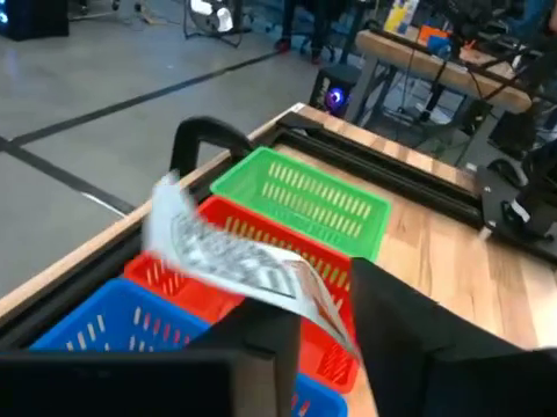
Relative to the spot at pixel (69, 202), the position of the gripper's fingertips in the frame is lower.
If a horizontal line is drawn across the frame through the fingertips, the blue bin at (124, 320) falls below it.
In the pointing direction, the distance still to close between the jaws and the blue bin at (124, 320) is 9.4 centimetres.
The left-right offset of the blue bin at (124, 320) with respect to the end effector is 11.3 centimetres left.
